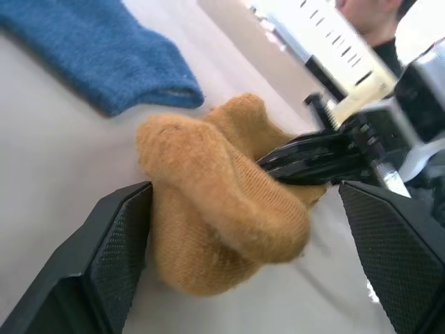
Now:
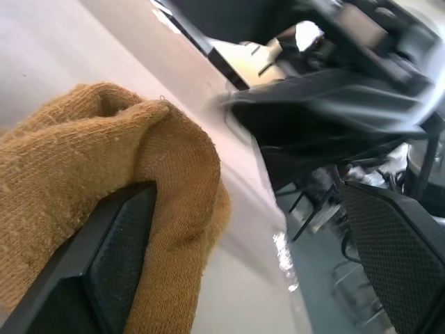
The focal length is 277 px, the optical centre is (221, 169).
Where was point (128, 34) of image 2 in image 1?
[251, 55]
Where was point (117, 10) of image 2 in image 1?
[243, 37]
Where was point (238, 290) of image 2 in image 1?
[324, 234]
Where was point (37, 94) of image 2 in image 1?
[213, 91]
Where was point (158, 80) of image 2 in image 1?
[271, 89]
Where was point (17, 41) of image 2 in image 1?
[201, 61]
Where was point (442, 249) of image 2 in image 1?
on the gripper
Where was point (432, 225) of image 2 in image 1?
on the gripper
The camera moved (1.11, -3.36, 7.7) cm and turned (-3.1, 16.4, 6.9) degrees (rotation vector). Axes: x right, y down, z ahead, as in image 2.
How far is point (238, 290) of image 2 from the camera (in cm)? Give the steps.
In image 1: (324, 234)
Lens distortion: small
With the camera's turn undone = (324, 234) rotated by (3.1, -16.4, -6.9) degrees = (245, 207)
Disparity in y = 207 - 290 = -83 px
Pixels from centre = 207 - 169 = 38 px
Depth = (focal length * move down - pixels from centre * move ahead) / disparity = (277 * (-3.36) - 38 * 7.7) / (-83) = (-930.72 - 292.6) / (-83) = -1223.32 / (-83) = 14.7 cm
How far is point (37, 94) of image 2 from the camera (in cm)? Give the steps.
In image 1: (213, 91)
Lens distortion: small
With the camera's turn undone = (213, 91) rotated by (3.1, -16.4, -6.9) degrees = (119, 76)
Disparity in x = 119 - 37 = 82 px
Pixels from centre = 119 - 221 = -102 px
Depth = (focal length * move right - pixels from centre * move ahead) / disparity = (277 * 1.11 - (-102) * 7.7) / 82 = (307.47 - (-785.4)) / 82 = 1092.87 / 82 = 13.3 cm
